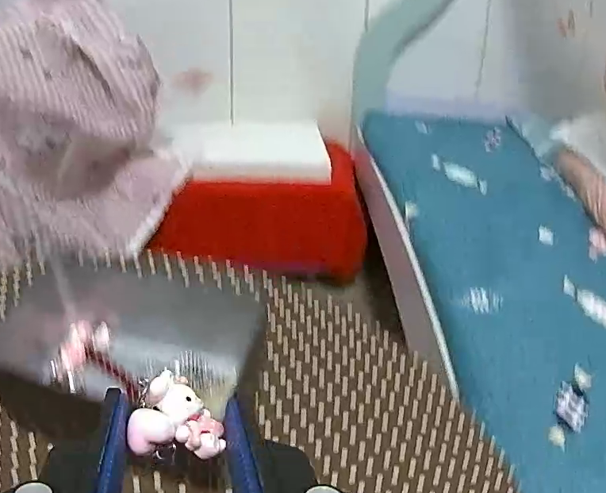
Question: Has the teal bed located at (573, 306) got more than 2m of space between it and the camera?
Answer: Nope.

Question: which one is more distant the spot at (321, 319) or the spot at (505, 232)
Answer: The spot at (505, 232).

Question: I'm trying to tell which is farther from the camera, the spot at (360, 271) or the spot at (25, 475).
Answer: The spot at (360, 271).

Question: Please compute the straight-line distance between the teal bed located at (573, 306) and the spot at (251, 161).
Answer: 0.86m.

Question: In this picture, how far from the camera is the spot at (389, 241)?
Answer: 1.15m.

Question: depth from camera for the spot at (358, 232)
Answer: 1.37m.

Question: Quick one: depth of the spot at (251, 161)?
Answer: 1.28m.

